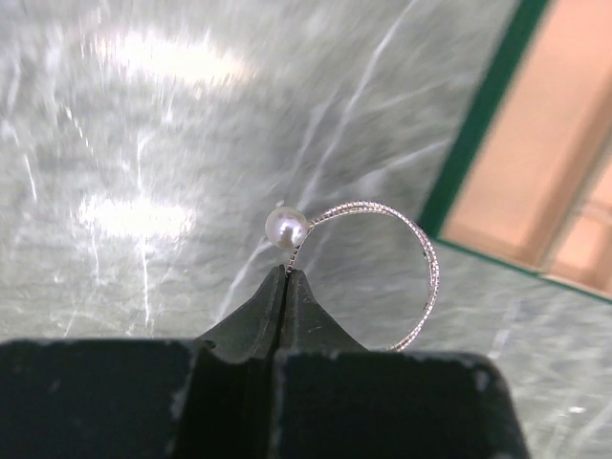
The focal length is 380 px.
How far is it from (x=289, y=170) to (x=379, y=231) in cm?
5.9

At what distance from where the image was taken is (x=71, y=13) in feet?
0.498

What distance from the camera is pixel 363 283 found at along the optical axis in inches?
8.25

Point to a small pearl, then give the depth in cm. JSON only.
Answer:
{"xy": [285, 229], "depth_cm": 13.0}

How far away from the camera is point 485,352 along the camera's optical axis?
0.238 m

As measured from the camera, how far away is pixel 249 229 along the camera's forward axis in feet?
0.624

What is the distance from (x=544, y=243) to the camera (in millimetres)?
197

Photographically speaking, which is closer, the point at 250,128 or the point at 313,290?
the point at 250,128

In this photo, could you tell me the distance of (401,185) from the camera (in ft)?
0.641

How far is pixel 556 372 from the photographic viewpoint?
0.253 m

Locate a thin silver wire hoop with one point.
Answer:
(430, 259)

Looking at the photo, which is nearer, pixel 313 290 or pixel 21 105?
pixel 21 105

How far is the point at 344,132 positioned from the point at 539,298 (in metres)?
0.163

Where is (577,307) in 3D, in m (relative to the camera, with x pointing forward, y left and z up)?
(0.238, -0.175, -0.049)

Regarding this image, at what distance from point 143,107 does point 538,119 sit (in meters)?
0.193

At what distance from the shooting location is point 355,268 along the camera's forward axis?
206mm

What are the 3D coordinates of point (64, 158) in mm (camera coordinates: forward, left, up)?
(167, 108, 33)

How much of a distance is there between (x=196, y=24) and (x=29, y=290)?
15.0 centimetres
